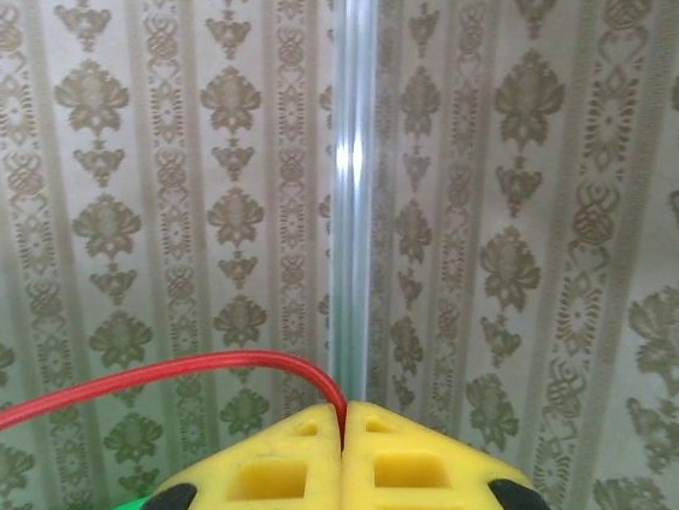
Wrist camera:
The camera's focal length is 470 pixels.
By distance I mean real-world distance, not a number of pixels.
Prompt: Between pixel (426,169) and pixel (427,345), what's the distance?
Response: About 18.8 centimetres.

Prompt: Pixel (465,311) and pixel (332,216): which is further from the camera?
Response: Pixel (332,216).

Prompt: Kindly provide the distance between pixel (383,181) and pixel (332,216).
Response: About 9.0 centimetres.

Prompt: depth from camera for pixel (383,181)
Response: About 55.9 centimetres.

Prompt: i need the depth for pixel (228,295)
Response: About 58.7 centimetres.

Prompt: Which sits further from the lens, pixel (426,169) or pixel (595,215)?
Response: Pixel (426,169).

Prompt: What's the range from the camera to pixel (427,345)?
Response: About 51.1 centimetres.

